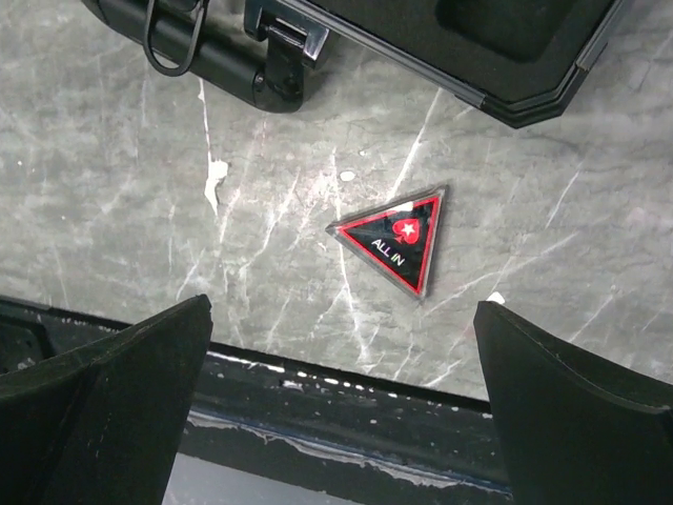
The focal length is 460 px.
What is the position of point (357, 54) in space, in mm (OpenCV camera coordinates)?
(10, -96, 219)

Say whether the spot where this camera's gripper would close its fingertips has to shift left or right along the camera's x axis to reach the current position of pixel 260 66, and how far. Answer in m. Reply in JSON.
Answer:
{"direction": "left", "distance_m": 0.037}

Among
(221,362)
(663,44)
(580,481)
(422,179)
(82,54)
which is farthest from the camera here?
(221,362)

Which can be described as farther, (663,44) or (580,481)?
(663,44)

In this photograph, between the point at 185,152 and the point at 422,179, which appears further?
the point at 185,152

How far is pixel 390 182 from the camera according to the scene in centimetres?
24.2

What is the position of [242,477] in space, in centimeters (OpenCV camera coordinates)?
(-7.9, 18.9, 38.8)

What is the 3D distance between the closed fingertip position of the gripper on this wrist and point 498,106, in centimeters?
9.1

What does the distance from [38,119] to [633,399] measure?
34.8cm

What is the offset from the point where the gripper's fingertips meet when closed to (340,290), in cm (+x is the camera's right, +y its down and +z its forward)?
(0.1, 0.6, 13.1)

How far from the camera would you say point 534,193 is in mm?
220

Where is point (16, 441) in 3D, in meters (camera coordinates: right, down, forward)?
(-0.047, 0.027, 0.068)

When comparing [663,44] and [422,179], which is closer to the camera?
[663,44]

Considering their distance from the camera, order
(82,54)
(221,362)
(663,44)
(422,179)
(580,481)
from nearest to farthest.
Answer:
(580,481)
(663,44)
(422,179)
(82,54)
(221,362)

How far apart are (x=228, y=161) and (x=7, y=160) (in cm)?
17.3

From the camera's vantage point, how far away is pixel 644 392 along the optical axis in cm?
7.1

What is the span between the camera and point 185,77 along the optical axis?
254 mm

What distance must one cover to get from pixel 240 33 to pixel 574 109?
16.5 cm

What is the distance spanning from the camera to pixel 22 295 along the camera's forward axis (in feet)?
1.248

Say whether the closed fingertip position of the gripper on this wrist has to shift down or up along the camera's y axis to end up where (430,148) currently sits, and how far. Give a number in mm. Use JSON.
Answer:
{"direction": "up", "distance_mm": 70}

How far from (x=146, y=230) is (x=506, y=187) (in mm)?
229

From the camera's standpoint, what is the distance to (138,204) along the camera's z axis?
302mm

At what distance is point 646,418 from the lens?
0.192 ft

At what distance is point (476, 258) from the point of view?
0.244 meters

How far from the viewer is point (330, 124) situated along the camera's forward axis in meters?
0.239

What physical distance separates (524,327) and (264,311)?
0.219m

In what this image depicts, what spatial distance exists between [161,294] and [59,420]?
0.264 metres
